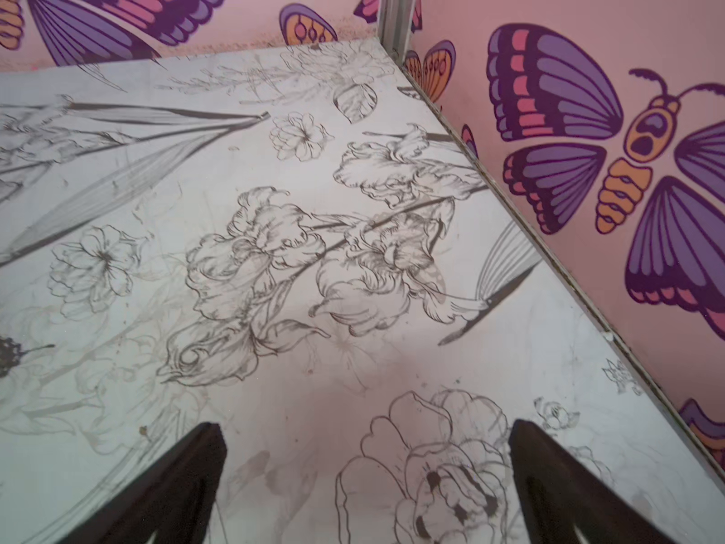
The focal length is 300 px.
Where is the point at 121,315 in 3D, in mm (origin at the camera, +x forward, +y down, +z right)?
(182, 24, -143)

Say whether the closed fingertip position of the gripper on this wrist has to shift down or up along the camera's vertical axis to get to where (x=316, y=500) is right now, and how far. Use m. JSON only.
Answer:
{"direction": "down", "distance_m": 0.051}

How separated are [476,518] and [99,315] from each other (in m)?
0.228

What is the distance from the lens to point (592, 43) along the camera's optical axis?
0.209 metres

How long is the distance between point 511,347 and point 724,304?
12.7cm

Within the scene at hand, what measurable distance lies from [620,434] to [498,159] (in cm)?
24.3

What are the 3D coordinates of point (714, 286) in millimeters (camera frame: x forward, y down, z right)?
(183, 8, 214)

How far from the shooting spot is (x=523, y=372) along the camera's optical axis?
183 mm

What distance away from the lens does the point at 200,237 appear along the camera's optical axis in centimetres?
21.4

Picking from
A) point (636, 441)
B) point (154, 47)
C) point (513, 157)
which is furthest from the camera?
point (154, 47)

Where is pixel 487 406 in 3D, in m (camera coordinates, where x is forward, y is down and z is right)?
(0.172, 0.071, 0.071)

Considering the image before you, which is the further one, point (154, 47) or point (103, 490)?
point (154, 47)

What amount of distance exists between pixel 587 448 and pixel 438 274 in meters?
0.122

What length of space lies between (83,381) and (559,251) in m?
0.355

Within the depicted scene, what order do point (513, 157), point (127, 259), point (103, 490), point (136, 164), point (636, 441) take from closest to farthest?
point (103, 490)
point (636, 441)
point (127, 259)
point (136, 164)
point (513, 157)

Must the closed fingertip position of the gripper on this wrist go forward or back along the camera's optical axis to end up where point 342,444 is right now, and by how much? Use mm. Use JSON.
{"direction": "forward", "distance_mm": 62}

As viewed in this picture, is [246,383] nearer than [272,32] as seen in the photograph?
Yes

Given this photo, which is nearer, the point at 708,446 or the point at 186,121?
the point at 708,446

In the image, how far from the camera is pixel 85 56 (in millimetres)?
331

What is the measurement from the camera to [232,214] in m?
0.226

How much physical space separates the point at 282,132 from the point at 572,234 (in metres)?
0.269

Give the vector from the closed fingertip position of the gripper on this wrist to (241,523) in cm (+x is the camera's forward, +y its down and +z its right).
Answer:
(4.3, 5.6, -5.6)

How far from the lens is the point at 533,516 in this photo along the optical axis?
8.4cm

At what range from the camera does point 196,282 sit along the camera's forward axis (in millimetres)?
197

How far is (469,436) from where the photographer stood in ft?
0.537

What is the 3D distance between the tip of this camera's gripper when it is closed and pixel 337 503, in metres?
0.073

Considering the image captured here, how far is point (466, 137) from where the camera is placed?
13.95 inches
